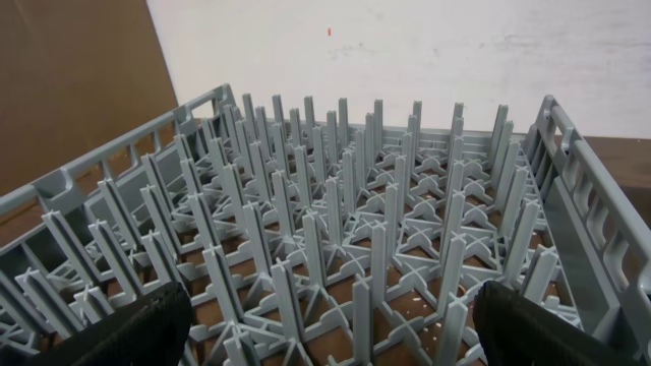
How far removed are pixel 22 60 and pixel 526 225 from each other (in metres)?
0.610

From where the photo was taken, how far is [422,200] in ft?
1.201

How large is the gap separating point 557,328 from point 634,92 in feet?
1.977

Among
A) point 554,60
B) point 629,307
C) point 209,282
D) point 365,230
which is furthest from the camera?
point 554,60

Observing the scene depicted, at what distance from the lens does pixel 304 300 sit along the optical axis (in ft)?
0.923

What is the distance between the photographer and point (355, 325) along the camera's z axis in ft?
0.695

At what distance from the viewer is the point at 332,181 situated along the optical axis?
11.37 inches

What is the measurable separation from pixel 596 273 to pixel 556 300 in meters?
0.040

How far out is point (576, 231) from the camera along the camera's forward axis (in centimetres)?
27.6

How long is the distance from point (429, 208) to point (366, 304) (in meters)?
0.185

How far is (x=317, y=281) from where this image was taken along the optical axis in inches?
11.10

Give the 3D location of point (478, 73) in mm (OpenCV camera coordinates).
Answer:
(238, -174, 520)

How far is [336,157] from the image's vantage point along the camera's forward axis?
477 mm

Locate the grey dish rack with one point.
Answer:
(346, 203)

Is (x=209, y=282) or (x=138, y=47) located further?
(x=138, y=47)

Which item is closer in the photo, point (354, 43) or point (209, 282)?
point (209, 282)

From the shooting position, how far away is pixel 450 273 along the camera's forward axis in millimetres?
231

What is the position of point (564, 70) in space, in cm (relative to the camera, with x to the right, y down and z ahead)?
(35.3, -16.9, 48.9)
